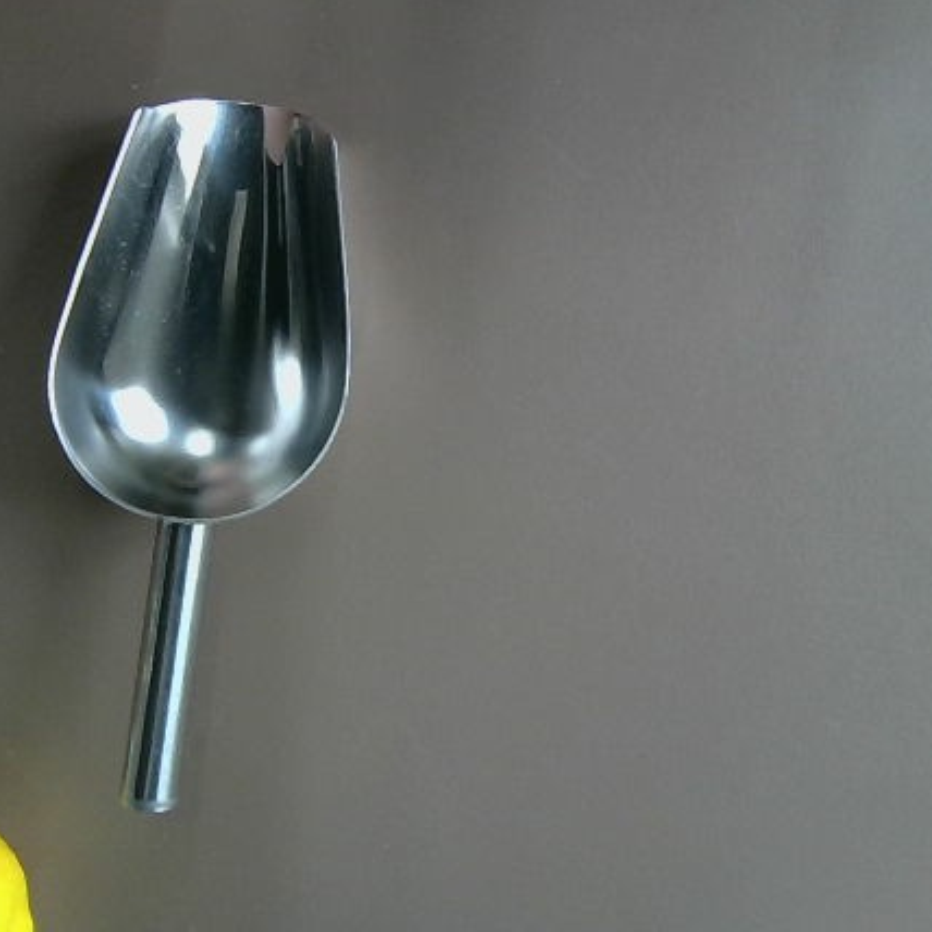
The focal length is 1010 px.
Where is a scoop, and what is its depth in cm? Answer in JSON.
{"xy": [203, 338], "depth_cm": 35.5}
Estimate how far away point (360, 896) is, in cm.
38.8
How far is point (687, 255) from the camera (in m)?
0.37
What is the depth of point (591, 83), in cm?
36.1
